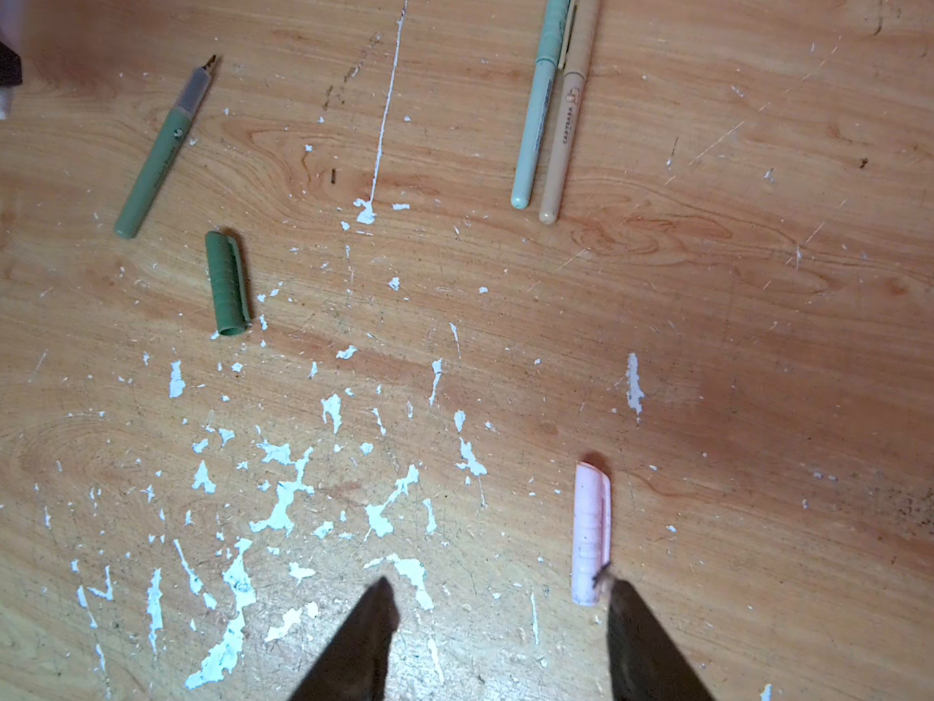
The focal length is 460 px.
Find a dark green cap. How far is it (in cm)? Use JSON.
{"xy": [228, 284], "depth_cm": 26.0}
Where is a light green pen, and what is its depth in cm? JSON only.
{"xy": [540, 89], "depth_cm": 25.7}
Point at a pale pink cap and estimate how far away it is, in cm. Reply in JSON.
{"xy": [592, 533], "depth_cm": 21.2}
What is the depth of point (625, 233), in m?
0.248
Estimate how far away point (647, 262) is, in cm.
24.3
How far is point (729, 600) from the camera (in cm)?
21.1
